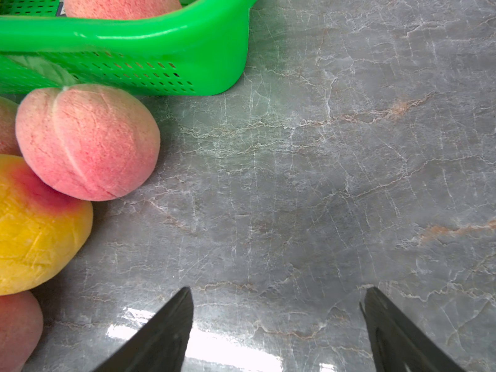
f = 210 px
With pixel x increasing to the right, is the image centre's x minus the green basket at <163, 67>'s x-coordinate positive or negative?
positive

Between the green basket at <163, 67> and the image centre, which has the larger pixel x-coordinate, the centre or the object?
the centre

